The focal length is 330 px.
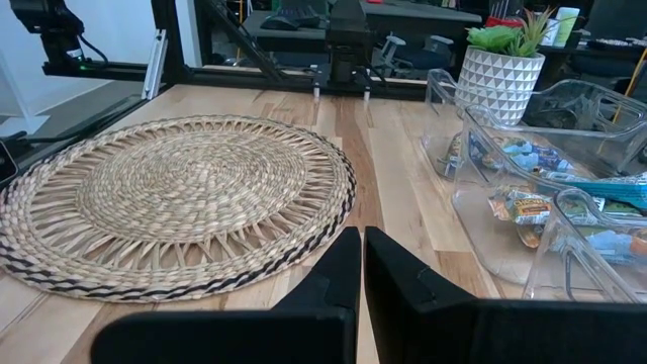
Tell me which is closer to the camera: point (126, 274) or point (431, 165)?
point (126, 274)

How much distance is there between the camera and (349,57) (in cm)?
66.6

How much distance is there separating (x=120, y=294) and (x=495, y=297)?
0.29 meters

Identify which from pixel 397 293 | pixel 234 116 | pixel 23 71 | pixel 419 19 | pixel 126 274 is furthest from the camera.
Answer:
pixel 23 71

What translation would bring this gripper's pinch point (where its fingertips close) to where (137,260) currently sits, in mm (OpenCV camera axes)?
(-163, 44, 159)

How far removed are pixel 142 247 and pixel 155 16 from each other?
563 millimetres

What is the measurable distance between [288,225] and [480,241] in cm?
19.0

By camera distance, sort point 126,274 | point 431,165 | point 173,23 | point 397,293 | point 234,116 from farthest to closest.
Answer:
1. point 173,23
2. point 234,116
3. point 431,165
4. point 126,274
5. point 397,293

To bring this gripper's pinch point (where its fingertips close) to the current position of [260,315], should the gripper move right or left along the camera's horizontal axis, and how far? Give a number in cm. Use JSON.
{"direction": "left", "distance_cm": 1.7}

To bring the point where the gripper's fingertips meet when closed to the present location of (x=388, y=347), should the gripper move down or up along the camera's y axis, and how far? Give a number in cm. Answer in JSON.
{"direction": "down", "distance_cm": 1.8}

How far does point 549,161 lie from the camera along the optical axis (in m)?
0.44

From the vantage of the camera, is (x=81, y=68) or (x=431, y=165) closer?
(x=431, y=165)

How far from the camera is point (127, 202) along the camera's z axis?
0.34m

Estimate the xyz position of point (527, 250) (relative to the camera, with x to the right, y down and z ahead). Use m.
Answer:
(0.196, 0.064, 0.316)

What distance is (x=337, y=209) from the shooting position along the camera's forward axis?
0.35 metres

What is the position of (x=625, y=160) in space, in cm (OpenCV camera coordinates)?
(41.4, -3.2, 44.9)

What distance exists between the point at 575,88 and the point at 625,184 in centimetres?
31.5

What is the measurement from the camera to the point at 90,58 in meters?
0.76

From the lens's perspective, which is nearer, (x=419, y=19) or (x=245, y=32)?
(x=245, y=32)

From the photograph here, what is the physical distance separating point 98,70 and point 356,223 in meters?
0.72

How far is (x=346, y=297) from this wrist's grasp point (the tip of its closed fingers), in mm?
48

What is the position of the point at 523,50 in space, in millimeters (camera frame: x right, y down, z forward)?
(341, -230, 561)

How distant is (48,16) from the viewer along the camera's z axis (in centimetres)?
66.5

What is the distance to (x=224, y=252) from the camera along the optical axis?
0.943 feet

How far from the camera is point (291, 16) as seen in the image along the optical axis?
115.5 cm

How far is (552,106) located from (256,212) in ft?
1.89

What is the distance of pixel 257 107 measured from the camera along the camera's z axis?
62.1cm
